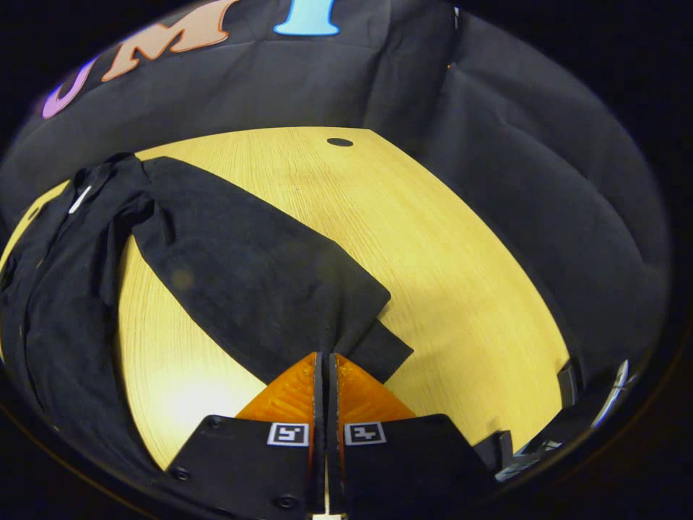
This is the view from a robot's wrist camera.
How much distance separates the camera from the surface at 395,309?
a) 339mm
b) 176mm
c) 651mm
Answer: b
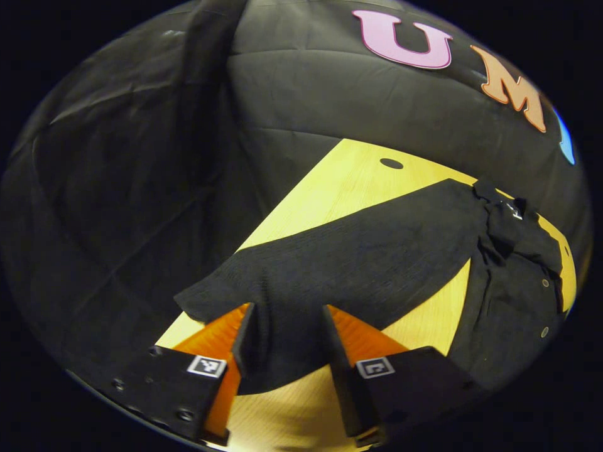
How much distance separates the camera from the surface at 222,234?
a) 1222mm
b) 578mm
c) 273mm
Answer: b
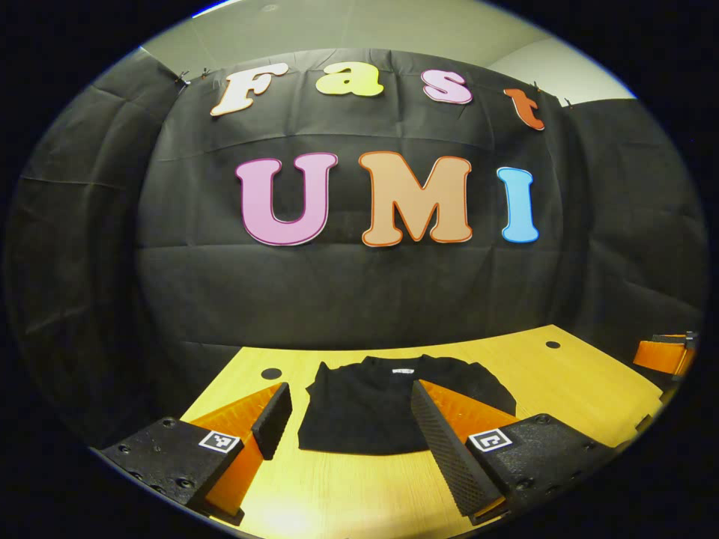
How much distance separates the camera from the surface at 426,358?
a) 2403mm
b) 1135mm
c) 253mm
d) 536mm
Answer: d
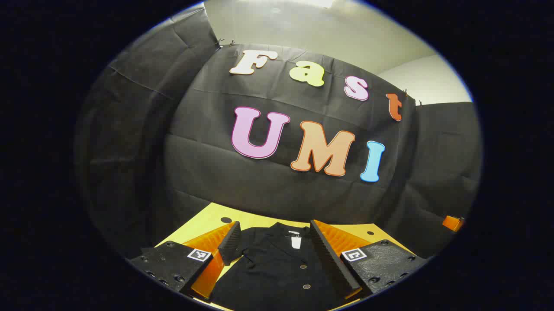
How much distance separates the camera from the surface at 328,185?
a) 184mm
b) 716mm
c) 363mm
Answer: b
